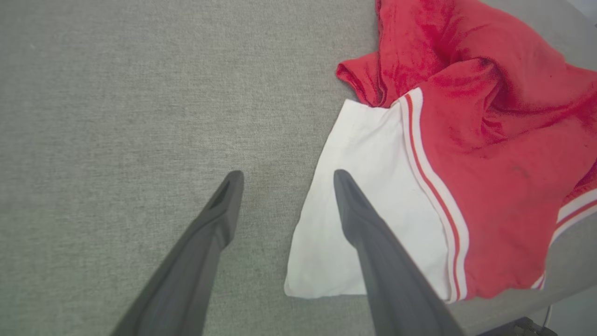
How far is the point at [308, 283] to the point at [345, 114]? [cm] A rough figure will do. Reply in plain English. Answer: The Euclidean distance from the point at [308, 283] to the point at [345, 114] measures 12 cm.
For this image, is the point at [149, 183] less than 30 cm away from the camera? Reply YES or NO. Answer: YES
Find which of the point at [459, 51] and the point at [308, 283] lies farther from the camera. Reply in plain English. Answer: Comparing the point at [308, 283] and the point at [459, 51], the more distant object is the point at [459, 51].
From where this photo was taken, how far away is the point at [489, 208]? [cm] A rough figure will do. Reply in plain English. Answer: The range from the camera to the point at [489, 208] is 16 cm.
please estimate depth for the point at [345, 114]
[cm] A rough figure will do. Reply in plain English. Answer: The point at [345, 114] has a depth from the camera of 17 cm.
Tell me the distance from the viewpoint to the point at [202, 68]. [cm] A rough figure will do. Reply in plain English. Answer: From the viewpoint of this photo, the point at [202, 68] is 18 cm away.
